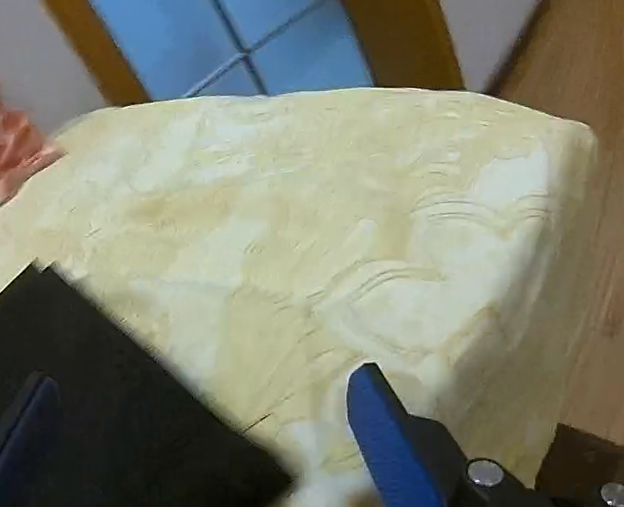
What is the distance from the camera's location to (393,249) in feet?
0.537

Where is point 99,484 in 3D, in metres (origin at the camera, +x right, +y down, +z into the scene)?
(-0.049, 0.057, 0.104)

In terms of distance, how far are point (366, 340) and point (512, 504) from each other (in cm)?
7.2

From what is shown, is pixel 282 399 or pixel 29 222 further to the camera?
pixel 29 222

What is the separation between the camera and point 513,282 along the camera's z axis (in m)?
0.147

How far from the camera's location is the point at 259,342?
0.150 metres

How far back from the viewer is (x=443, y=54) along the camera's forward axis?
1.449m

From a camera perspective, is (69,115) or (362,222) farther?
(69,115)

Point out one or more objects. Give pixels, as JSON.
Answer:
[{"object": "pants", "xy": [75, 425]}]

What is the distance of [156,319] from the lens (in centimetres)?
17.4

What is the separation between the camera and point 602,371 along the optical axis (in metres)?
0.778

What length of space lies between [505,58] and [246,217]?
201.5 centimetres

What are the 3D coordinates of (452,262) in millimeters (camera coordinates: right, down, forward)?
(45, 3, 152)

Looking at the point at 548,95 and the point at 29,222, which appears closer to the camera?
the point at 29,222

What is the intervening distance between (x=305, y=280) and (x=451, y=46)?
1.519 meters

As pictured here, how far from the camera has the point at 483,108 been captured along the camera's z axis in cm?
20.5

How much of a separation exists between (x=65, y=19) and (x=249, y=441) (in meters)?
0.695

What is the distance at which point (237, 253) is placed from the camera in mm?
190
